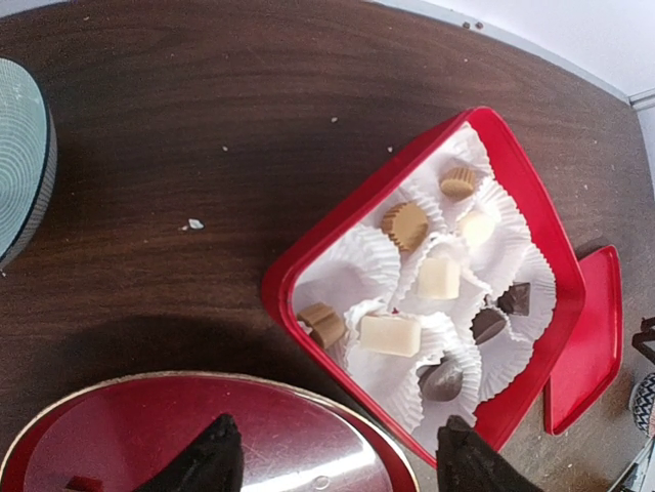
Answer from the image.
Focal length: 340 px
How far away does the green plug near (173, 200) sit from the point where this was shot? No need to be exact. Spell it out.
not in this picture

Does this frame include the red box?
yes

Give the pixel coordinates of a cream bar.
(389, 332)

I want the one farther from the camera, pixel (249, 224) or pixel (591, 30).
pixel (591, 30)

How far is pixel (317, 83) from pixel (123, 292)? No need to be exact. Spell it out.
one hundred seventy-nine millimetres

